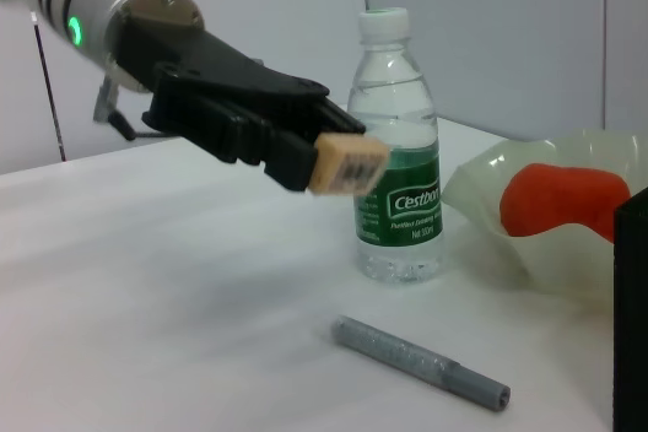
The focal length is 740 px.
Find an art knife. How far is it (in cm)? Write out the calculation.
Position in the image: (421, 365)
Edges: (414, 377), (426, 350)
Size in the image = √((426 − 414)² + (377 − 350)²) = 30 px
Real size ≈ 1.5 cm
Distance from the camera = focal length × real size / size in the image = 740 × 1.5 / 30 = 37.0 cm
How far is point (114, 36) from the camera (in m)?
0.375
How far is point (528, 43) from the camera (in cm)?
74.4
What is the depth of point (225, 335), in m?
0.448
